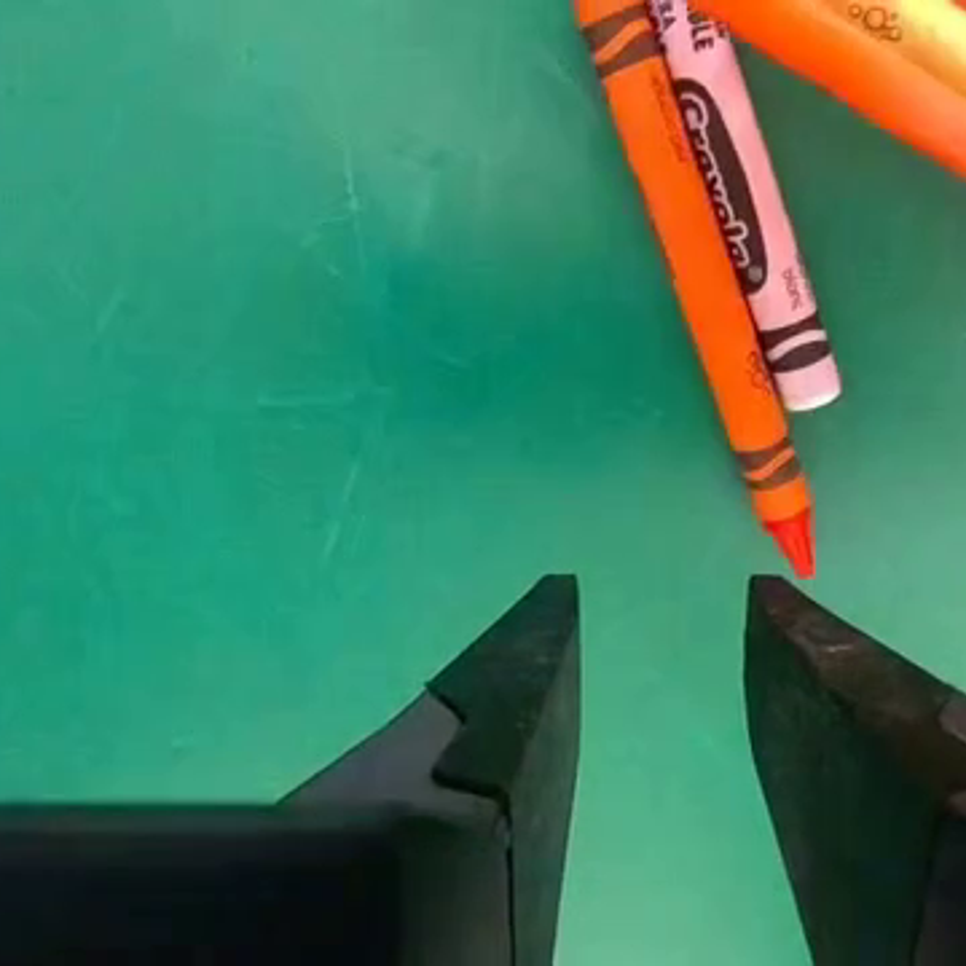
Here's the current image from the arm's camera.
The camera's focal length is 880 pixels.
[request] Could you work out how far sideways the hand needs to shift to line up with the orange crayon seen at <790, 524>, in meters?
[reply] right 0.02 m
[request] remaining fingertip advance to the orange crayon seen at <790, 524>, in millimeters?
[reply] 27 mm
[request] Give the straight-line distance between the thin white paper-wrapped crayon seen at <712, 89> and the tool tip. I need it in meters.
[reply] 0.07 m
